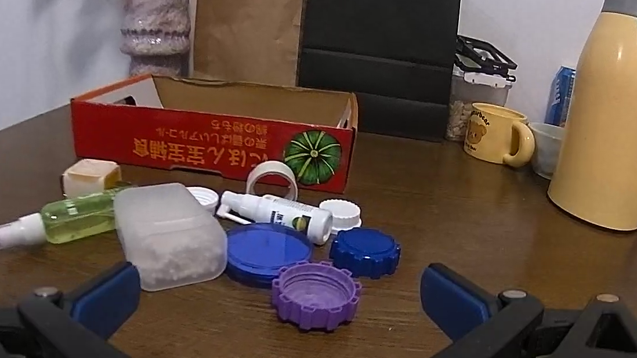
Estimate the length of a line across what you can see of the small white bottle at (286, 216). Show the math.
Real size: about 9.9 cm
Endpoints: (221, 197), (331, 230)
Apparent size = sqrt((331 - 221)^2 + (230 - 197)^2) = 115 px
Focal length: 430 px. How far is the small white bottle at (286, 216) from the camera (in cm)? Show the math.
Distance from the camera = focal length * real size / apparent size = 430 * 9.9 / 115 = 37.0 cm
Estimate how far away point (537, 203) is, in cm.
46.7
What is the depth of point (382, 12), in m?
0.66
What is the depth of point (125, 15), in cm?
71.8
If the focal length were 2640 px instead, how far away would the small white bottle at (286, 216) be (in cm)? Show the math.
Distance from the camera = focal length * real size / apparent size = 2640 * 9.9 / 115 = 227.3 cm
